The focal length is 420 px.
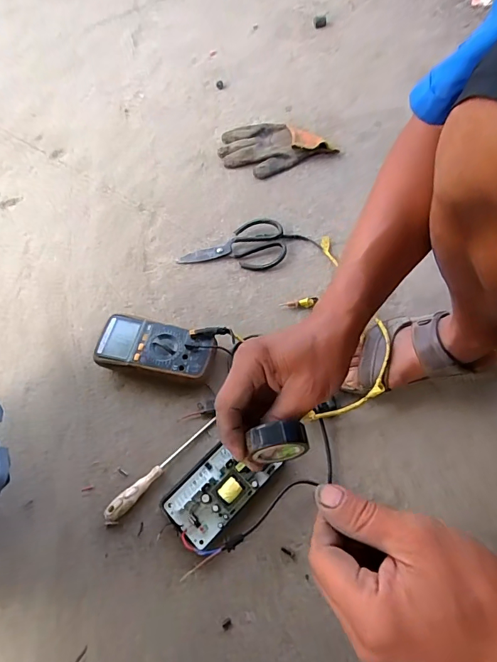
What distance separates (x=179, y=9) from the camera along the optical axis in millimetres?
1219

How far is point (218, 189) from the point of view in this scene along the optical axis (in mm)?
889

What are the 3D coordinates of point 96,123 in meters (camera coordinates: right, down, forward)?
(-0.378, -0.520, 1.052)

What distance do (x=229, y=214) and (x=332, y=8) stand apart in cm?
69.5

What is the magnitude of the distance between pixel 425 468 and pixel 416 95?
0.461m

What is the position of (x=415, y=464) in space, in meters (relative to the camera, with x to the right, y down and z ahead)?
(0.228, 0.182, 0.575)

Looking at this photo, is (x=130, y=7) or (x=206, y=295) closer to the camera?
(x=206, y=295)

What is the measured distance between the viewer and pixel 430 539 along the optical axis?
0.234 m

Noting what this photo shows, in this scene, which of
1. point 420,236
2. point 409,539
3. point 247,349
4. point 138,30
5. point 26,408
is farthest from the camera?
point 138,30

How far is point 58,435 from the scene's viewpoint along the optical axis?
666 millimetres

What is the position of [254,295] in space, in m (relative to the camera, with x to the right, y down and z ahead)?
(0.011, -0.064, 0.755)

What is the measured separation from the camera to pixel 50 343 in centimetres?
75.2

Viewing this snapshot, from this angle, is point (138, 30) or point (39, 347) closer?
point (39, 347)

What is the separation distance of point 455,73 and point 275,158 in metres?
0.641

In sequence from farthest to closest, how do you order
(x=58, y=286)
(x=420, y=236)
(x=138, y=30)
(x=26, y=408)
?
(x=138, y=30) → (x=58, y=286) → (x=26, y=408) → (x=420, y=236)

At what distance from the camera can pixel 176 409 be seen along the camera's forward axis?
66.7 centimetres

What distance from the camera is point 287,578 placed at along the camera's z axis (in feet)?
1.770

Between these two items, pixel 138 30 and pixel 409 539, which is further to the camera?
pixel 138 30

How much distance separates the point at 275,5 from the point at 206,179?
64.1 cm

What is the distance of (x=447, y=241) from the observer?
1.106 ft

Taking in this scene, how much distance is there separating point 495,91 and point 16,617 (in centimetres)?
73.2

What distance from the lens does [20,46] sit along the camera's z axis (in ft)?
3.829

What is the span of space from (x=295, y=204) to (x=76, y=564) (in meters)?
0.710
